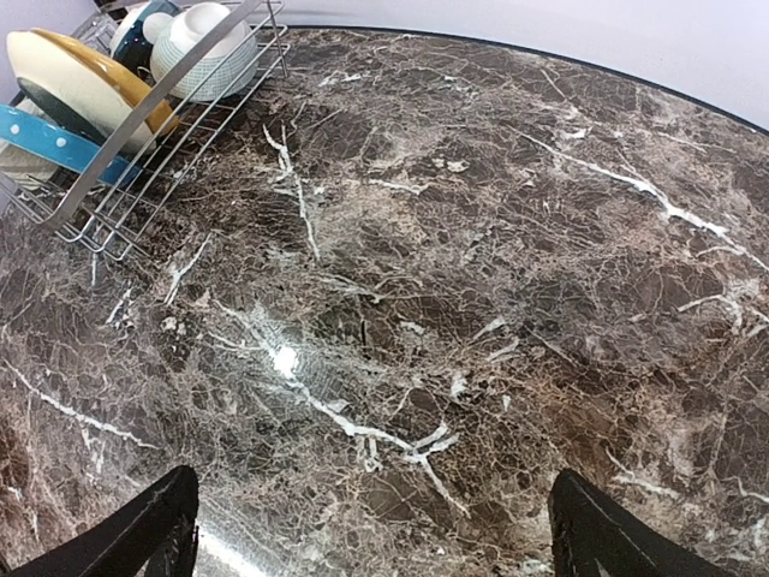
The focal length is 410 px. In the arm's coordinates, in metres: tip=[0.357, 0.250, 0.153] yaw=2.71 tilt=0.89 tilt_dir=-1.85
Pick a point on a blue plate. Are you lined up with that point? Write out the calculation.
Blue plate: at (67, 143)
Where the gripper would land if lowered vertically: (424, 479)
Error right in the image ≈ -0.240 m
Error up in the image ≈ 0.210 m
Image right, in the arm's axes = (cos(yaw), sin(yaw)) = (cos(2.71), sin(2.71)) = (-0.908, 0.418)
Image up, in the arm's axes = (-sin(yaw), cos(yaw)) = (-0.418, -0.908)
Move = error right * image right + error up * image up = -0.240 * (-0.908, 0.418) + 0.210 * (-0.418, -0.908) = (0.130, -0.291) m
Goal = tip + move = (0.357, 0.250) + (0.130, -0.291) = (0.487, -0.041) m
Length of the move = sqrt(0.130^2 + (-0.291)^2) = 0.319 m
Lined up (within 0.02 m)? 0.319 >= 0.02, so no
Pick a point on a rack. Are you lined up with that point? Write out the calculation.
Rack: at (70, 204)
Where the gripper would land if lowered vertically: (424, 479)
Error right in the image ≈ -0.223 m
Error up in the image ≈ 0.159 m
Image right, in the arm's axes = (cos(yaw), sin(yaw)) = (cos(2.71), sin(2.71)) = (-0.908, 0.418)
Image up, in the arm's axes = (-sin(yaw), cos(yaw)) = (-0.418, -0.908)
Move = error right * image right + error up * image up = -0.223 * (-0.908, 0.418) + 0.159 * (-0.418, -0.908) = (0.136, -0.238) m
Goal = tip + move = (0.357, 0.250) + (0.136, -0.238) = (0.493, 0.012) m
Length of the move = sqrt(0.136^2 + (-0.238)^2) = 0.274 m
Lined up (within 0.02 m)? 0.274 >= 0.02, so no
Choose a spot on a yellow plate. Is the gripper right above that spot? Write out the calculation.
Yellow plate: at (113, 72)
Where the gripper would land if lowered vertically: (424, 479)
Error right in the image ≈ -0.209 m
Error up in the image ≈ 0.268 m
Image right, in the arm's axes = (cos(yaw), sin(yaw)) = (cos(2.71), sin(2.71)) = (-0.908, 0.418)
Image up, in the arm's axes = (-sin(yaw), cos(yaw)) = (-0.418, -0.908)
Move = error right * image right + error up * image up = -0.209 * (-0.908, 0.418) + 0.268 * (-0.418, -0.908) = (0.078, -0.331) m
Goal = tip + move = (0.357, 0.250) + (0.078, -0.331) = (0.435, -0.081) m
Length of the move = sqrt(0.078^2 + (-0.331)^2) = 0.340 m
Lined up (within 0.02 m)? 0.340 >= 0.02, so no
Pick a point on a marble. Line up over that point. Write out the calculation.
Marble: at (487, 279)
Where the gripper would land if lowered vertically: (424, 479)
Error right in the image ≈ 0.046 m
Error up in the image ≈ 0.122 m
Image right, in the arm's axes = (cos(yaw), sin(yaw)) = (cos(2.71), sin(2.71)) = (-0.908, 0.418)
Image up, in the arm's axes = (-sin(yaw), cos(yaw)) = (-0.418, -0.908)
Move = error right * image right + error up * image up = 0.046 * (-0.908, 0.418) + 0.122 * (-0.418, -0.908) = (-0.093, -0.092) m
Goal = tip + move = (0.357, 0.250) + (-0.093, -0.092) = (0.264, 0.158) m
Length of the move = sqrt((-0.093)^2 + (-0.092)^2) = 0.131 m
Already lined up (within 0.02 m)? 0.131 >= 0.02, so no
